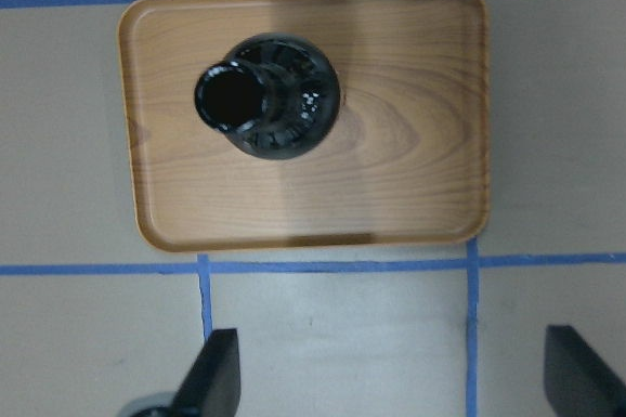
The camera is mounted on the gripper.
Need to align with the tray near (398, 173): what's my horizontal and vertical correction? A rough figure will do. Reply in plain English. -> Translate 0.03 m right and 0.02 m up.
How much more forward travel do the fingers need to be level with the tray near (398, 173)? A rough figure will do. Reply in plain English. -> Still 0.28 m.
